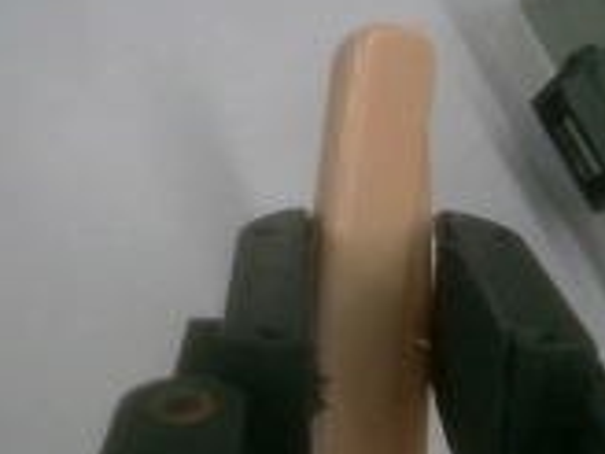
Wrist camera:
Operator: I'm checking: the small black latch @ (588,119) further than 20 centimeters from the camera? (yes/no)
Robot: no
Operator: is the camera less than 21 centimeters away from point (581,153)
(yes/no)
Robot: yes
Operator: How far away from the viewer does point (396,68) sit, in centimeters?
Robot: Estimated at 9 centimeters.
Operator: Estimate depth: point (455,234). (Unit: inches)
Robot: Its depth is about 3 inches.
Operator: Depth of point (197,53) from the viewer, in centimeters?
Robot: The camera is 17 centimeters from point (197,53).
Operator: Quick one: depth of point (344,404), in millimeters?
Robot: It's about 89 millimeters away.
